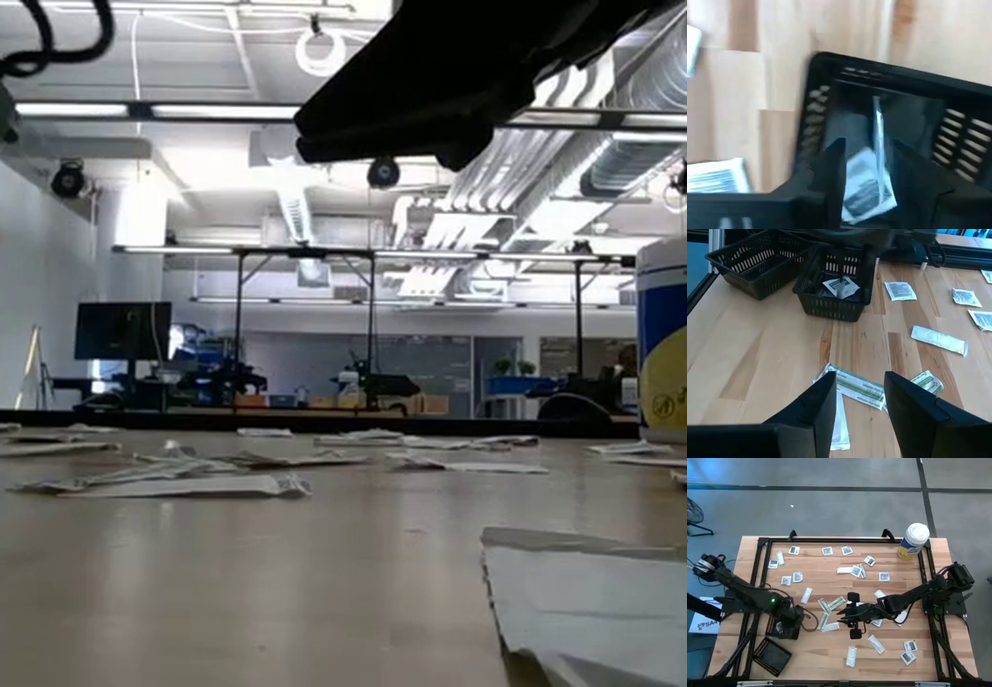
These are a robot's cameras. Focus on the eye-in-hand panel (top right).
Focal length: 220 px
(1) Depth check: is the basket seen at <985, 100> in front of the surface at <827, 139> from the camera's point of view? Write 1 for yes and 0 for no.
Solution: 1
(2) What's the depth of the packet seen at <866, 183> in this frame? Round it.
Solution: roughly 18 cm
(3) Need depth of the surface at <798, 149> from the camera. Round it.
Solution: roughly 12 cm
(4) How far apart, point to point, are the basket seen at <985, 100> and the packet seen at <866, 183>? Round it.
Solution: roughly 10 cm
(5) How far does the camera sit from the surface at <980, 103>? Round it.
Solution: roughly 13 cm
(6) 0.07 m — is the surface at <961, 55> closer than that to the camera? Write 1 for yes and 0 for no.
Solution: 0
